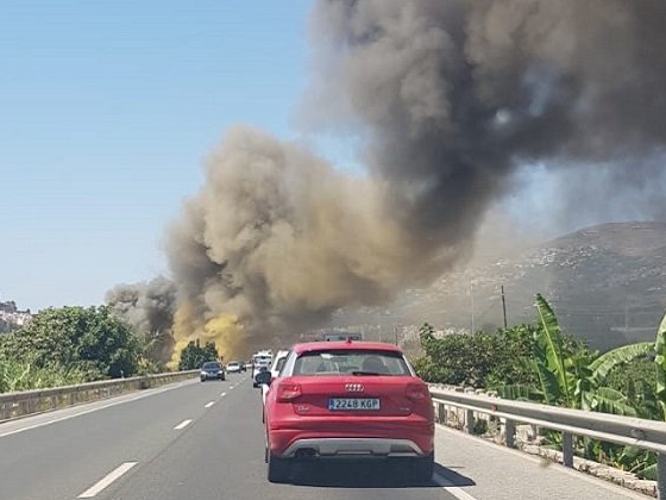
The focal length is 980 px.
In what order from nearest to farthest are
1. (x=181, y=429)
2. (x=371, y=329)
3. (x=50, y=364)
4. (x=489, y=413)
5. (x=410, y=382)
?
1. (x=410, y=382)
2. (x=489, y=413)
3. (x=181, y=429)
4. (x=50, y=364)
5. (x=371, y=329)

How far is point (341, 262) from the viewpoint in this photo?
6501cm

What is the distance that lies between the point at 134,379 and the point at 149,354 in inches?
1152

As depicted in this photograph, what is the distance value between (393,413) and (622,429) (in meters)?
2.39

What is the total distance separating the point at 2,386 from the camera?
29.5 m

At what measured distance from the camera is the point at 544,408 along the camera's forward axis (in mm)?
12489

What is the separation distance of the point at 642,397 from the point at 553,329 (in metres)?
3.13

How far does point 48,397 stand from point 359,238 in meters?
31.4

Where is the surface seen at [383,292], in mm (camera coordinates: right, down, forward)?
(3536, 2955, 68528)

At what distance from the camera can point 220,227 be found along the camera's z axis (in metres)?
79.4

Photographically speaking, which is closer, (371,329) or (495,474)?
(495,474)

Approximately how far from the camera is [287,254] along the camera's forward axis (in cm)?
7248

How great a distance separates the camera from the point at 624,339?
6433cm

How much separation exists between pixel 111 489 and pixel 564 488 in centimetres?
467

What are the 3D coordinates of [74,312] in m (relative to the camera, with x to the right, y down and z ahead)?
(-13.62, 3.29, 51.46)

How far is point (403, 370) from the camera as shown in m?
10.8

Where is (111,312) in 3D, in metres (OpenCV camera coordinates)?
(-12.36, 3.48, 54.47)

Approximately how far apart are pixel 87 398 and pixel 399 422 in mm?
27513

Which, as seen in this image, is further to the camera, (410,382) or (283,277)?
(283,277)

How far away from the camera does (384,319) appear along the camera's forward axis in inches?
3114

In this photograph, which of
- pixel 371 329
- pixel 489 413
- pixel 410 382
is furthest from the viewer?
pixel 371 329

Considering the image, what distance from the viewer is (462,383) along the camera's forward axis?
29.9 meters

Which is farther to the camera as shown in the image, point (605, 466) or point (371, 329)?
point (371, 329)
